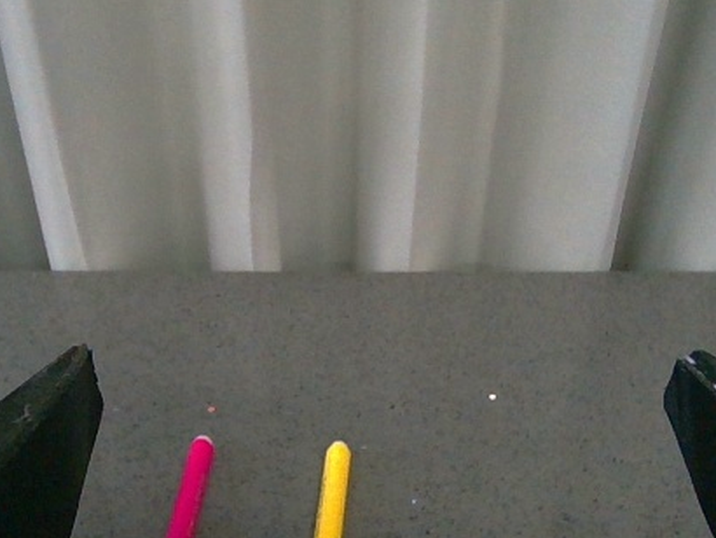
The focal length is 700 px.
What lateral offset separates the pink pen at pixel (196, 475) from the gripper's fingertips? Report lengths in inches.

left by 3.2 inches

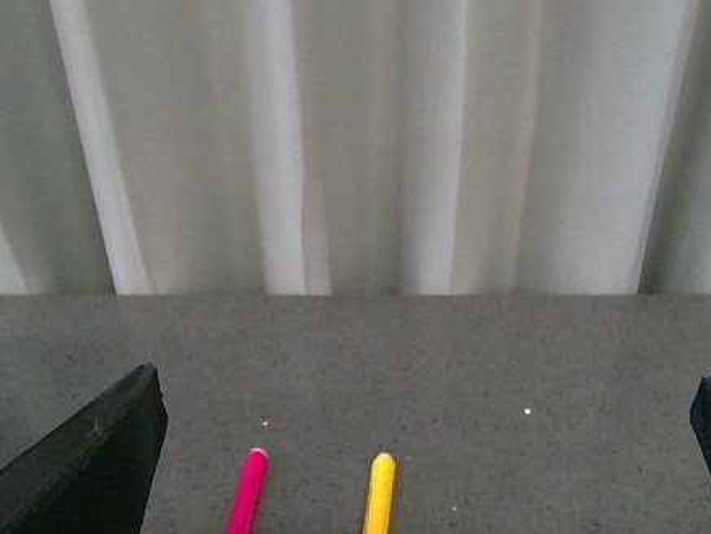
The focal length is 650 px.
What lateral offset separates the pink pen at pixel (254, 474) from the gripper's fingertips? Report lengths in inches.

left by 3.3 inches

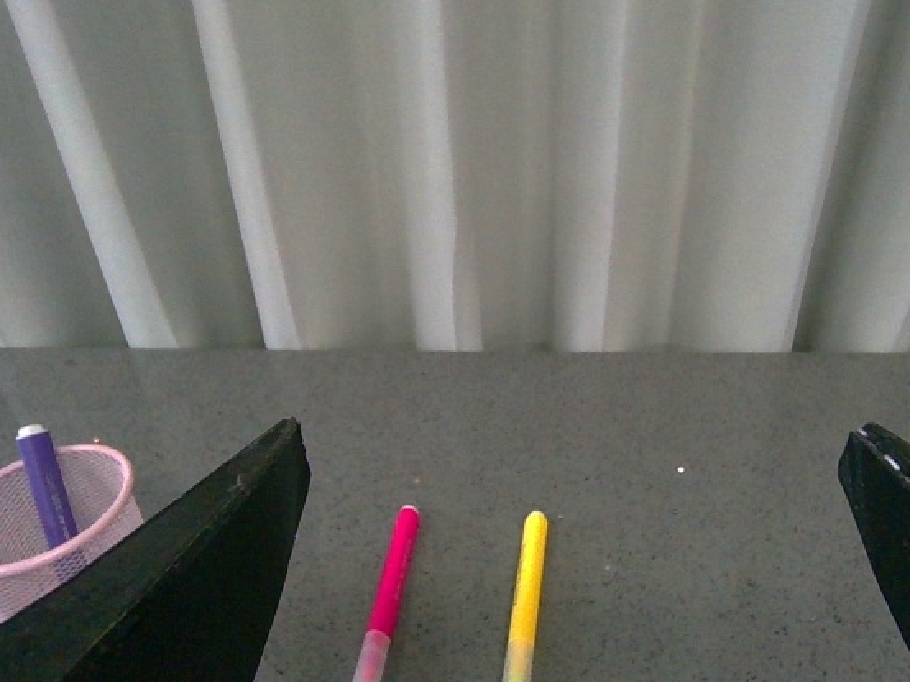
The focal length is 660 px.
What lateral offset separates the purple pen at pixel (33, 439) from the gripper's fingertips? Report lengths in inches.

left by 10.6 inches

